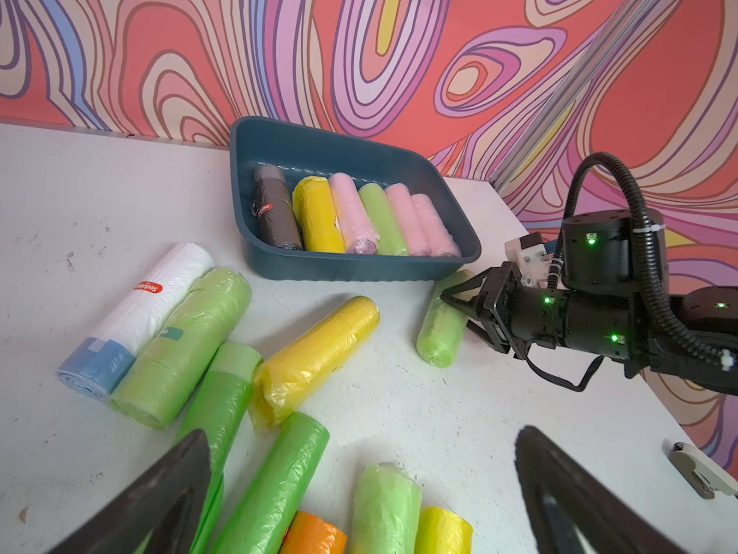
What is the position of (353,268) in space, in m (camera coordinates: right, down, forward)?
(-0.019, -0.009, 0.373)

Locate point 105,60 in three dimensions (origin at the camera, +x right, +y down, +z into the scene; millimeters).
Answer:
(-338, -259, 381)

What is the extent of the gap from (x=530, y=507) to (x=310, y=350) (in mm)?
227

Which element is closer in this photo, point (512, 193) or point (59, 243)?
point (59, 243)

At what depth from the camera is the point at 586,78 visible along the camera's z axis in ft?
2.165

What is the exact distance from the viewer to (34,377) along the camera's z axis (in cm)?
23.8

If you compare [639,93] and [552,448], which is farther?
[639,93]

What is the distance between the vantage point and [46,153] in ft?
1.164

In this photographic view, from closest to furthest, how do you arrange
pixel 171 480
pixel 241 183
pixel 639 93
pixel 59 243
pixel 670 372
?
pixel 171 480, pixel 670 372, pixel 59 243, pixel 241 183, pixel 639 93

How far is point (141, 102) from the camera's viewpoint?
42.8cm

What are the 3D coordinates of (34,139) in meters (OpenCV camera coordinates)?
(-0.407, -0.156, 0.360)

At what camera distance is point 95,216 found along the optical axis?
1.098 feet

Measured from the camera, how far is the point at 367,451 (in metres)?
0.309

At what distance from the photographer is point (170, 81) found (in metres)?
0.425

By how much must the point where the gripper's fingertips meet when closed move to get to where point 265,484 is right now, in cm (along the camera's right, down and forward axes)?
(-7.5, 9.7, 13.7)

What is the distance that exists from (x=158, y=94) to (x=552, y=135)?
0.788 meters

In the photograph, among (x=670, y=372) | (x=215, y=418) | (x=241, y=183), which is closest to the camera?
(x=215, y=418)

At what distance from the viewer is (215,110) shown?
1.562ft

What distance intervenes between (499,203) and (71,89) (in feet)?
2.615

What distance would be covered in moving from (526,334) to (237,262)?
1.129 feet

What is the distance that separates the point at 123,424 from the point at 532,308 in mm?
395

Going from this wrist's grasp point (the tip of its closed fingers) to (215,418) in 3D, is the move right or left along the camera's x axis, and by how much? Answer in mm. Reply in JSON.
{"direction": "left", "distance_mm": 116}

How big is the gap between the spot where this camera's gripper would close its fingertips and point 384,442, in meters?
0.251

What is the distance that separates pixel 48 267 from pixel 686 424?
95.4 cm

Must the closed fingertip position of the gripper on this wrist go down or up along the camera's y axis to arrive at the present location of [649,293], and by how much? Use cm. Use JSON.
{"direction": "up", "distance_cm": 3.6}

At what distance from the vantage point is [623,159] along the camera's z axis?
0.619m

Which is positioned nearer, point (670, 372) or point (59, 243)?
point (670, 372)
